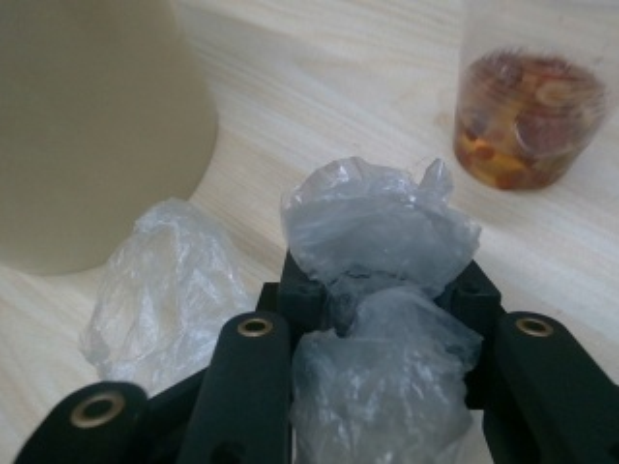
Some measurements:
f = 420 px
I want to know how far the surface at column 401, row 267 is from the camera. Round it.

About 9 cm.

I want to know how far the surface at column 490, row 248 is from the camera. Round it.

About 16 cm.

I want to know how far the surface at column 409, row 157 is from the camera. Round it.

About 18 cm.

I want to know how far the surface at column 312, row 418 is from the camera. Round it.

About 7 cm.

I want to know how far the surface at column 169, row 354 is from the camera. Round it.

About 12 cm.

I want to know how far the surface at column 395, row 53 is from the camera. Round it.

About 21 cm.

